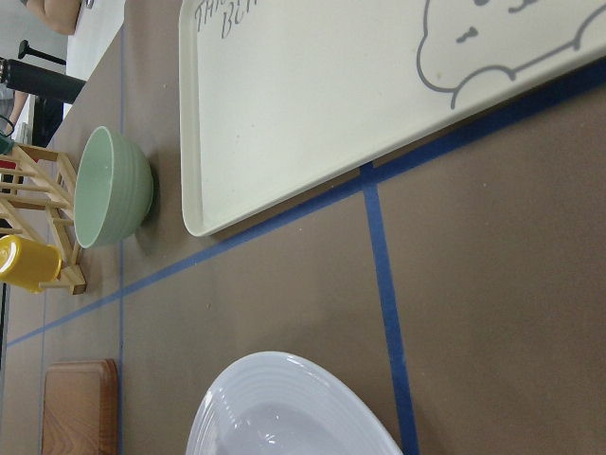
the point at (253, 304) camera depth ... 33.1 cm
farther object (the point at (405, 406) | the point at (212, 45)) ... the point at (212, 45)
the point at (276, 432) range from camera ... 26.7 cm
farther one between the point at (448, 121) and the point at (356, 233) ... the point at (356, 233)
